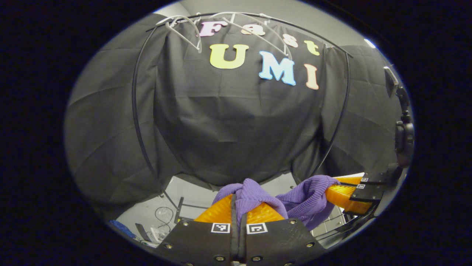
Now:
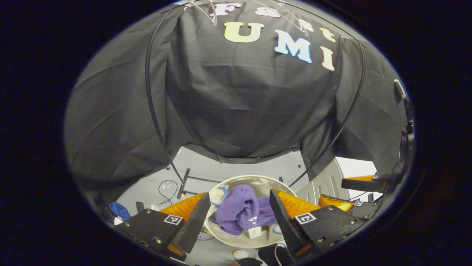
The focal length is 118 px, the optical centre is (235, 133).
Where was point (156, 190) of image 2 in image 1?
[152, 215]
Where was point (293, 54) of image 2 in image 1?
[277, 78]
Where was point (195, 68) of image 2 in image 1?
[182, 99]
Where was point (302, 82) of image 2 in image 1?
[287, 108]
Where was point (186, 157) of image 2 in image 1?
[179, 186]
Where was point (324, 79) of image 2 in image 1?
[309, 99]
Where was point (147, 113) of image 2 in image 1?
[138, 143]
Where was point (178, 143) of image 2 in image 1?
[170, 173]
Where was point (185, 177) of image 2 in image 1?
[179, 205]
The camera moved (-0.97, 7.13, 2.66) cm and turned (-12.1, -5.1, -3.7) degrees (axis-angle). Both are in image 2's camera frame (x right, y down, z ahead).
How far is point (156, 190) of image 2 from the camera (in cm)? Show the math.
Same point in image 1: (152, 215)
Lens distortion: too large to triangulate
Estimated depth ≈ 85.9 cm
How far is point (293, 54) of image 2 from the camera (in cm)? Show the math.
Same point in image 1: (277, 78)
Lens distortion: too large to triangulate
Estimated depth ≈ 55.6 cm
